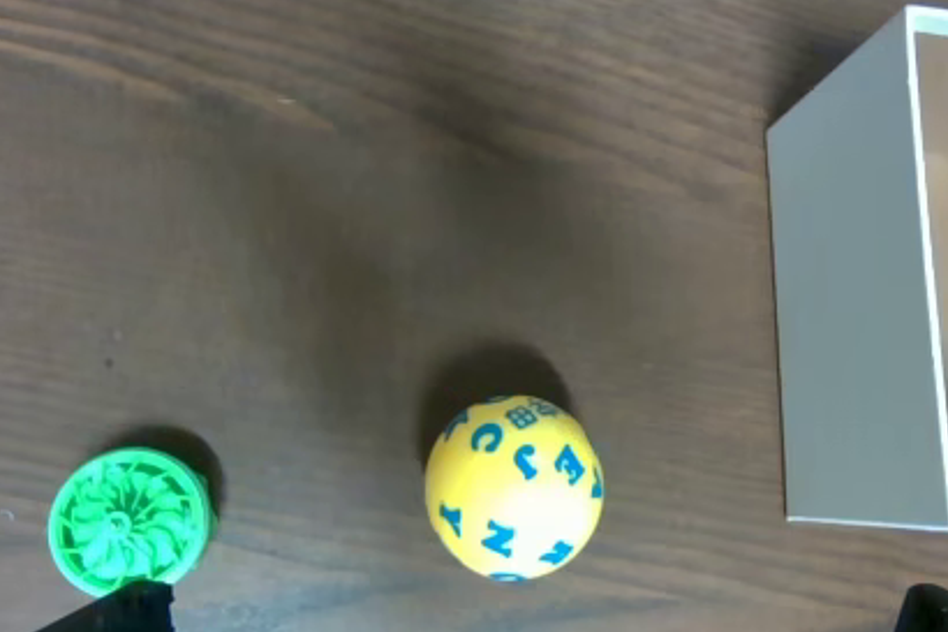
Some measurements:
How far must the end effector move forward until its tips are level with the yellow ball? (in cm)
13.6 centimeters
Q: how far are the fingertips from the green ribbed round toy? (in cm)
21.0 centimeters
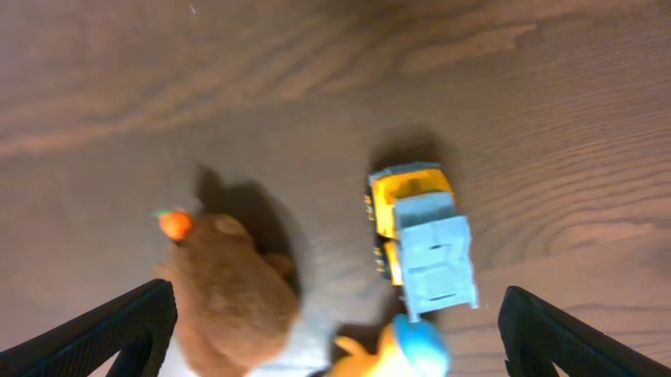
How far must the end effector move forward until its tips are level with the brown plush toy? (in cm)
9.8 centimeters
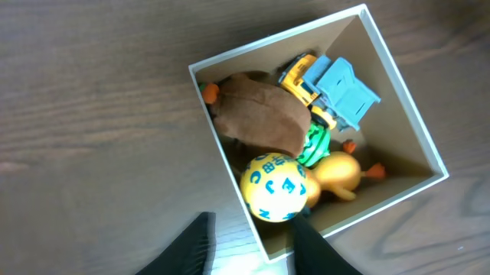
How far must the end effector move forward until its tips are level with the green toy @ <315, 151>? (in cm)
16.5 centimeters
